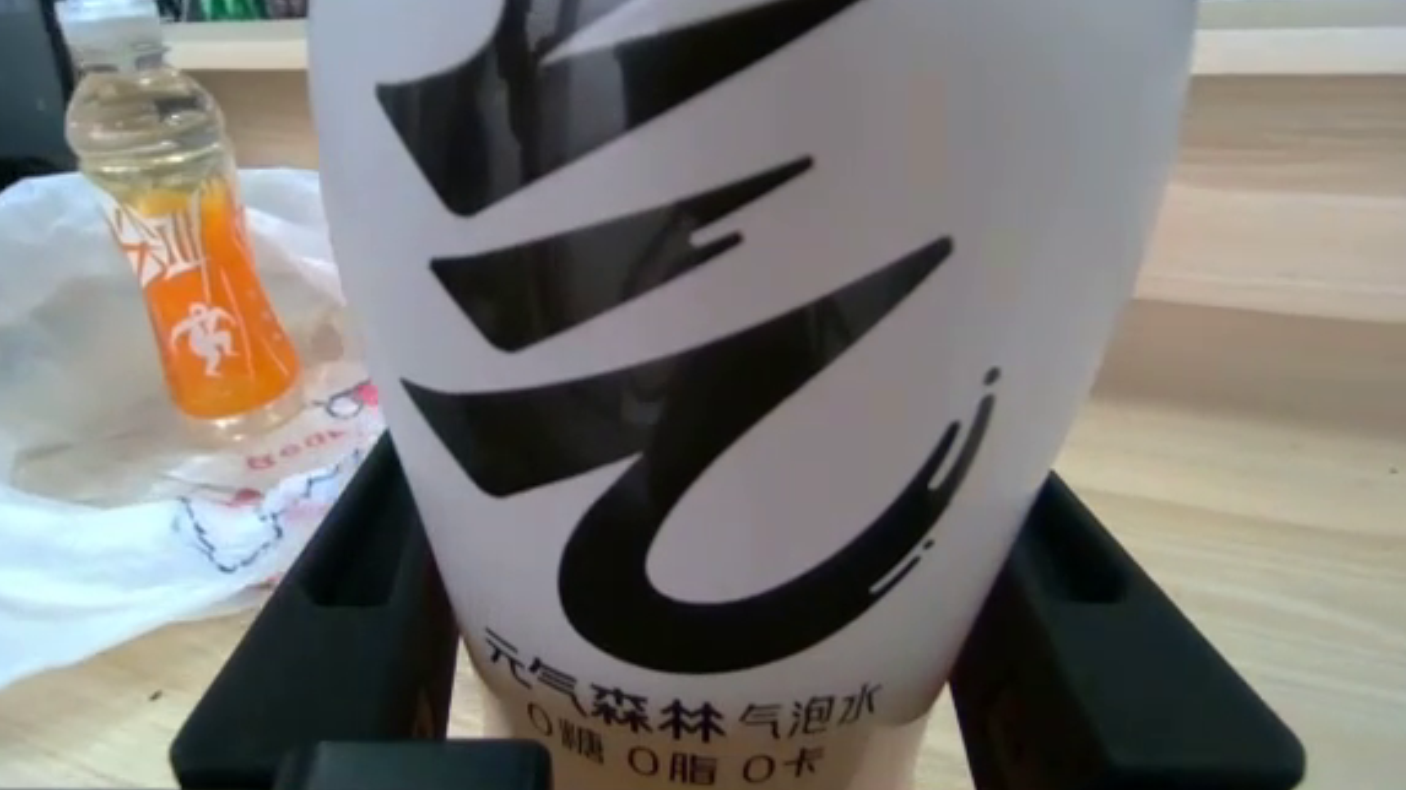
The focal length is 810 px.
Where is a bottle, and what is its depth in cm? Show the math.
Pixel: (145, 121)
Opposite edges: (109, 222), (234, 171)
Apparent size = sqrt((234 - 109)**2 + (222 - 171)**2) = 135 px
Real size ~ 6.3 cm
Depth = focal length * real size / apparent size = 810 * 6.3 / 135 = 37.8 cm
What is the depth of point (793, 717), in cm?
7.5
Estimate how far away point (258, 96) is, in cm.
71.3
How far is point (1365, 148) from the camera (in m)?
0.44
